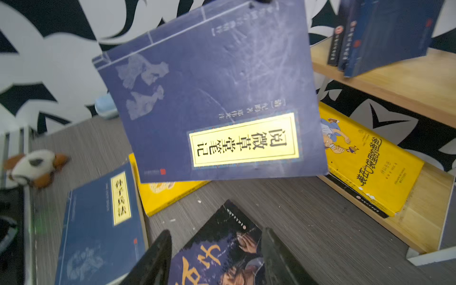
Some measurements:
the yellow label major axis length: 3.7 in
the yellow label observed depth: 5.4 in
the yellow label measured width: 1.3 in
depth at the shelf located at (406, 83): 7.7 in
